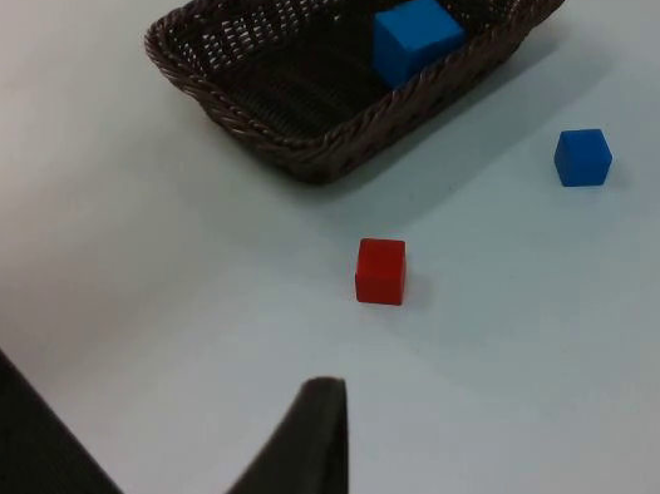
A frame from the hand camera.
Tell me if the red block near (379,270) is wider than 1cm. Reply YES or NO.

YES.

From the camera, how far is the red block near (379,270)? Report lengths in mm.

461mm.

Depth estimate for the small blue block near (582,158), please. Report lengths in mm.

528mm.

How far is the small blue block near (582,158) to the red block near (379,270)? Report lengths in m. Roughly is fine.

0.17m.

